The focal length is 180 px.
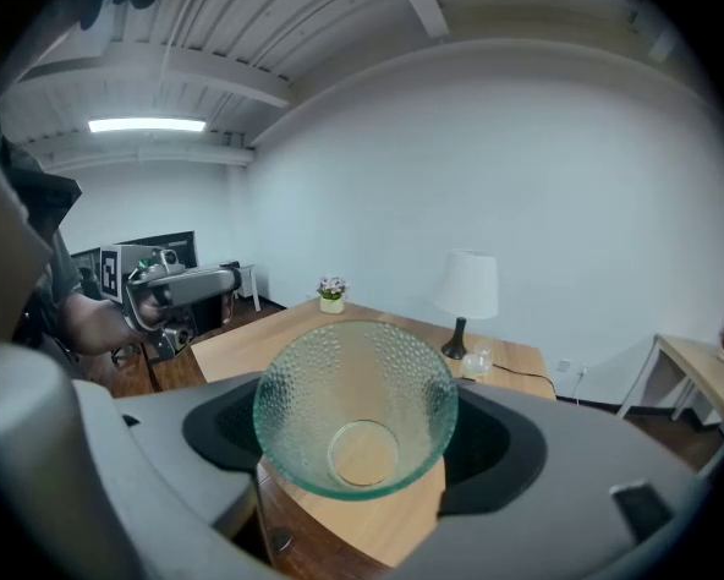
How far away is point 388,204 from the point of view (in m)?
1.346

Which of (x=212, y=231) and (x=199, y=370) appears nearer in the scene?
(x=199, y=370)

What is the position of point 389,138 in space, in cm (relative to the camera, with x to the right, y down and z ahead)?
(21.9, -115.1, 116.2)

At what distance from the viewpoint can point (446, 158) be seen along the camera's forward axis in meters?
1.007

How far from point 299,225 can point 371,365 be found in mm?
2178

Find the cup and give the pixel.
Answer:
(355, 410)

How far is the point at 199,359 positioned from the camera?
1.700 ft

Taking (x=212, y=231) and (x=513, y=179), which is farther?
(x=212, y=231)

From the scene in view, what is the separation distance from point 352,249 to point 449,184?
952mm

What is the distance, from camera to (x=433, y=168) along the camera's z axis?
1.078 m

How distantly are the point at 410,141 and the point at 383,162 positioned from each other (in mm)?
258

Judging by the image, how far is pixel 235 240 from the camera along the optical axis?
272.5 cm

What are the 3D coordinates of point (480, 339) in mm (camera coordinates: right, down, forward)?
(491, 207, 685)

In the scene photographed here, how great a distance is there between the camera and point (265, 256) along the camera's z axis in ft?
8.512

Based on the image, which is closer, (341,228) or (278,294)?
(341,228)

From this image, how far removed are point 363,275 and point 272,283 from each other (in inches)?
68.99

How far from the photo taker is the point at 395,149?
117.1cm

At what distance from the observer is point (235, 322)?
2300 millimetres
